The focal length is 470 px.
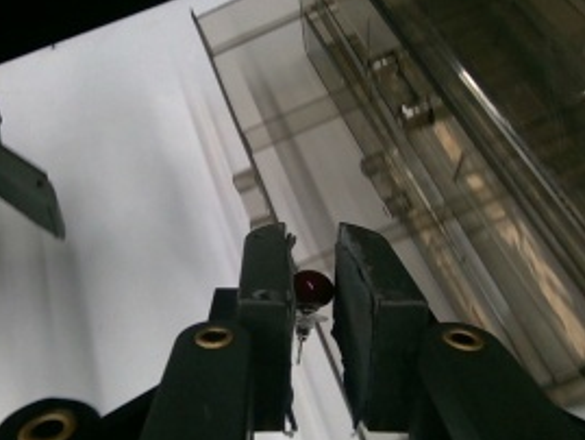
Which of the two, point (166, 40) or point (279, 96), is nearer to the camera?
point (279, 96)

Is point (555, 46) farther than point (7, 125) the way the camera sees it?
No

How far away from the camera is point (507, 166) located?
142 mm

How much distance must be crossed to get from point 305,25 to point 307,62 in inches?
1.08

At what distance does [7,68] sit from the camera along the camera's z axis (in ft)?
1.103

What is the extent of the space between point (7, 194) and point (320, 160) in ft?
0.529

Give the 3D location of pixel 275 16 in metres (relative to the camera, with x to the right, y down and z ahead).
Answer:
(-0.010, -0.112, 0.262)

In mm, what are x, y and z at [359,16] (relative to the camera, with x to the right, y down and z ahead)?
(28, -87, 205)

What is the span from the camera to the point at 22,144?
1.004 ft

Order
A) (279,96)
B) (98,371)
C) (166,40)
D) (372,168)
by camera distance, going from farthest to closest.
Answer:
1. (166,40)
2. (279,96)
3. (372,168)
4. (98,371)

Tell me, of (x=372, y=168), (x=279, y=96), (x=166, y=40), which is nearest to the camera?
(x=372, y=168)

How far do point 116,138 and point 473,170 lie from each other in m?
0.225

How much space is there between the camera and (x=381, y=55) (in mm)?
186

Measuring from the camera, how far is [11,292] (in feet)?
0.851

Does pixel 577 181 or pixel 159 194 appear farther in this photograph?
pixel 159 194

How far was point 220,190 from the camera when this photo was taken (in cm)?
27.2

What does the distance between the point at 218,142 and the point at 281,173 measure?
46mm

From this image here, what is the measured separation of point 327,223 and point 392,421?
0.181m

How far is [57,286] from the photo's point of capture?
0.258 meters

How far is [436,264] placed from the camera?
23.7 cm

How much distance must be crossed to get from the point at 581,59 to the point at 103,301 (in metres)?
0.296

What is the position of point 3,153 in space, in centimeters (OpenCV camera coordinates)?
(-10.5, -2.4, 16.4)

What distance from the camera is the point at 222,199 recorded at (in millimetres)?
269
